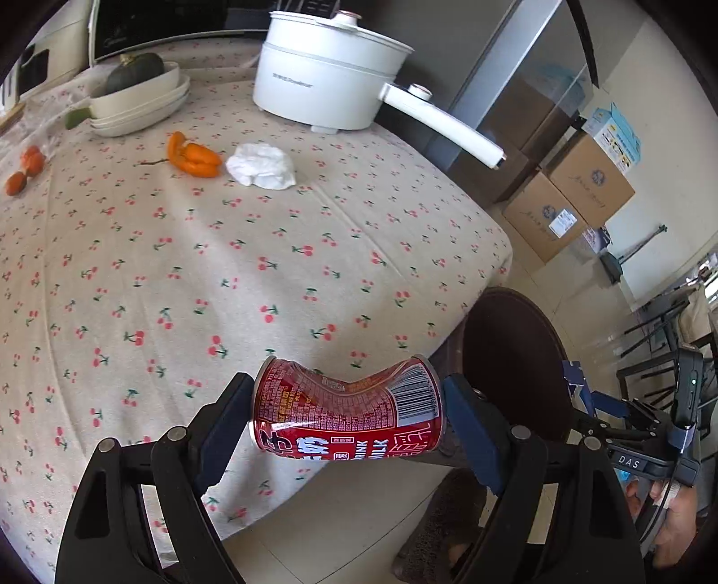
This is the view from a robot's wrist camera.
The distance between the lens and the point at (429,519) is 39.5 cm.
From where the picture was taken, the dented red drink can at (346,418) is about 10.0 cm away.
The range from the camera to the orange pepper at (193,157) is 22.3 cm.
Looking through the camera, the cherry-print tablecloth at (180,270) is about 18.8 cm away.
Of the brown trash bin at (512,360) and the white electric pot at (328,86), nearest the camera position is the white electric pot.
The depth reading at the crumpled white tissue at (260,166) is 22.8 cm.
